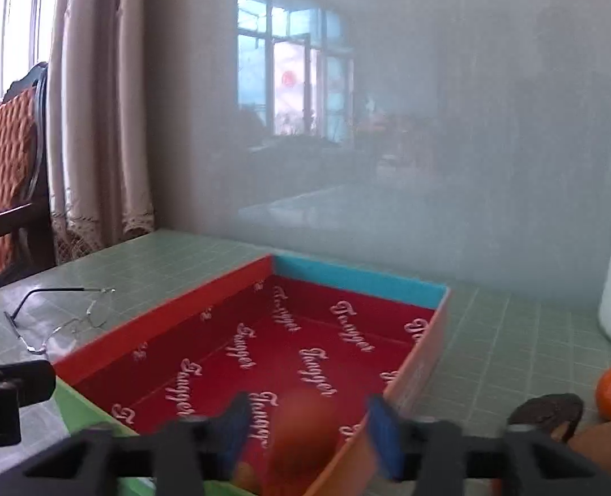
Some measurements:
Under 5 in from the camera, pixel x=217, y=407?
no
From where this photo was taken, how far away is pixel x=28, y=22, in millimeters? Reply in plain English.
From where the picture was taken, pixel x=28, y=22 is about 1147 mm away.
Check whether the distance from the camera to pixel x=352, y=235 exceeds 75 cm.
no
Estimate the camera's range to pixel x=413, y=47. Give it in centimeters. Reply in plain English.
The range from the camera to pixel x=413, y=47 is 46.8 cm.
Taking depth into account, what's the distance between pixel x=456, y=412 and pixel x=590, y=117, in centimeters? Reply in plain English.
The Euclidean distance from pixel x=456, y=412 to pixel x=590, y=117 measures 35.8 cm.
